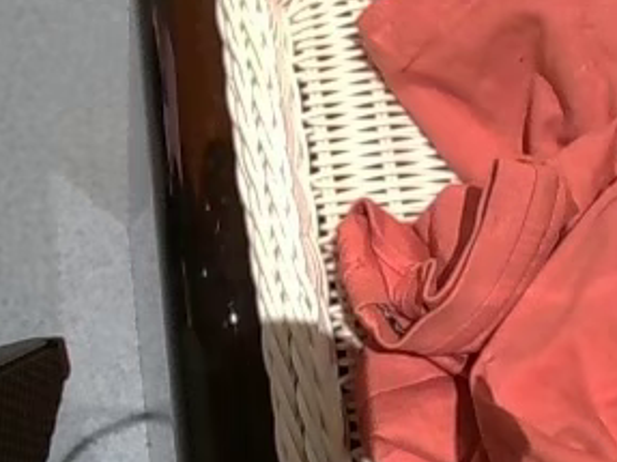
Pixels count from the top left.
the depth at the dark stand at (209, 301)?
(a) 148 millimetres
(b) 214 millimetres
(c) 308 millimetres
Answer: c
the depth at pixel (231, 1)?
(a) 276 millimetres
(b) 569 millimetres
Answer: a
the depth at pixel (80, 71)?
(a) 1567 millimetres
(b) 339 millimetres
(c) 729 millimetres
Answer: c
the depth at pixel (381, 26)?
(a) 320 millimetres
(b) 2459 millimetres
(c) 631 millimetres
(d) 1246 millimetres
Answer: a
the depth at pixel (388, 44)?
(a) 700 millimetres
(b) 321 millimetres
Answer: b
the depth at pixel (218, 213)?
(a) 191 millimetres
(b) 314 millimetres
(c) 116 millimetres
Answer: b
